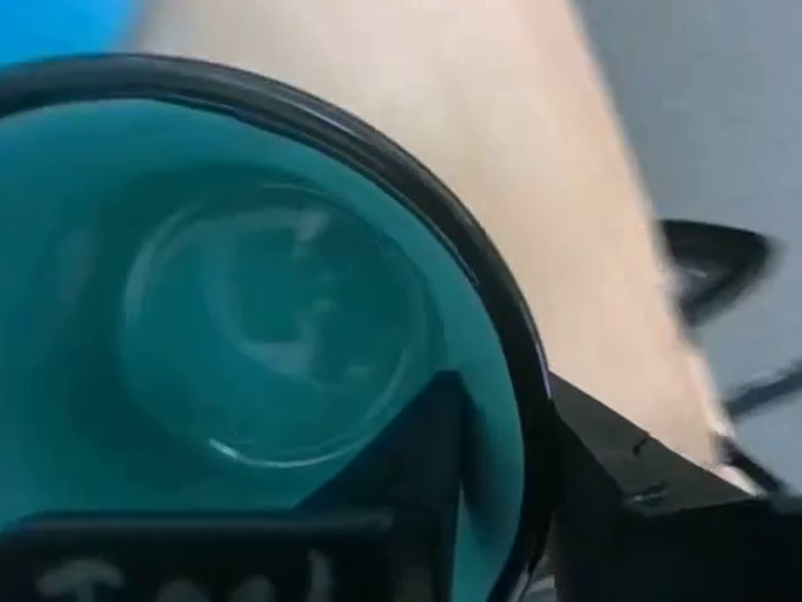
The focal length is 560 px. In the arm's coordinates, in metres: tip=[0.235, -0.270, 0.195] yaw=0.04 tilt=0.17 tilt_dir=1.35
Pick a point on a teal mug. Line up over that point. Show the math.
Teal mug: pixel (190, 281)
Where the gripper would land: (486, 389)
Error right in the picture ≈ -0.064 m
Error up in the picture ≈ 0.018 m
Picture right, in the arm's axes = (cos(yaw), sin(yaw)) = (cos(0.04), sin(0.04)) = (0.999, 0.040)
Picture up, in the arm's axes = (-sin(yaw), cos(yaw)) = (-0.040, 0.999)
Move = error right × picture right + error up × picture up = -0.064 × (0.999, 0.040) + 0.018 × (-0.040, 0.999) = (-0.065, 0.015) m
Goal = tip + move = (0.235, -0.270) + (-0.065, 0.015) = (0.170, -0.255) m
Length of the move = √((-0.065)² + 0.015²) = 0.067 m
Lined up before moving (within 0.02 m)? 0.067 ≥ 0.02, so no
